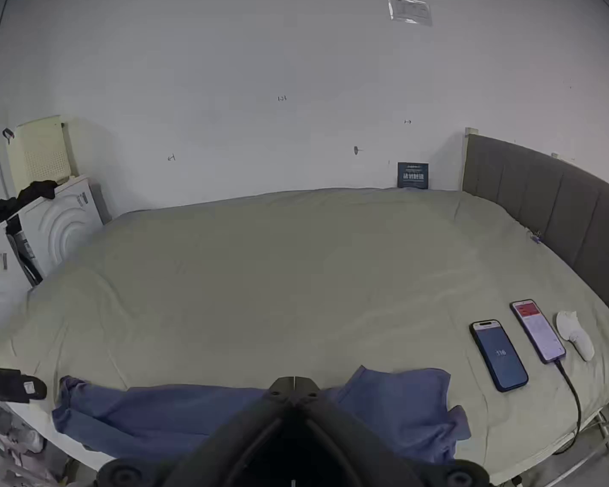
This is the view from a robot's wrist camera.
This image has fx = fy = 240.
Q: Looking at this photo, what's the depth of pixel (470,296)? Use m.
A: 0.43 meters
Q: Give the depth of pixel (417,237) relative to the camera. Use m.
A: 0.66 meters
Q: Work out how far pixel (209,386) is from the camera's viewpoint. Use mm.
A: 300 millimeters
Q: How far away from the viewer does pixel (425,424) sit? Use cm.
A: 19 centimeters
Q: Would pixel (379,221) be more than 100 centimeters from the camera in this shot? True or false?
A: false
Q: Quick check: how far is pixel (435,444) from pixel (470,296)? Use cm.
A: 36 centimeters
